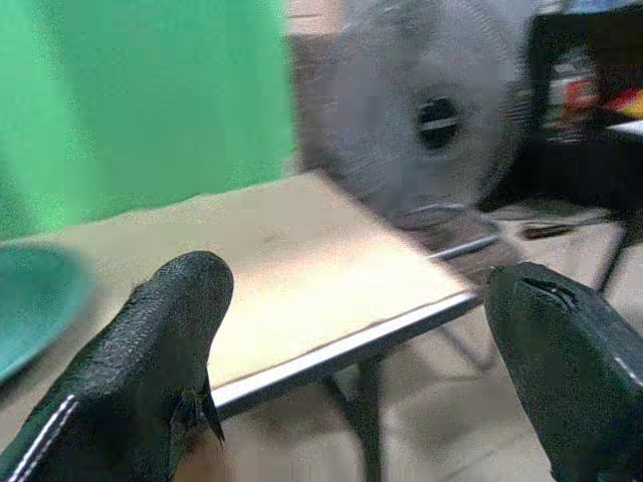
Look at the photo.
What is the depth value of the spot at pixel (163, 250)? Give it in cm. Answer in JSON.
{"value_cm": 43.9}
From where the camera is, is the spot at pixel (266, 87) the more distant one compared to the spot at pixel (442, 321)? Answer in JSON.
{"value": true}
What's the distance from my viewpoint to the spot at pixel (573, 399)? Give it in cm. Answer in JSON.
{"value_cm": 6.8}
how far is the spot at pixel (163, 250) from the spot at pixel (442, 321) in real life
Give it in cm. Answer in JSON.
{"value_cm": 29.3}
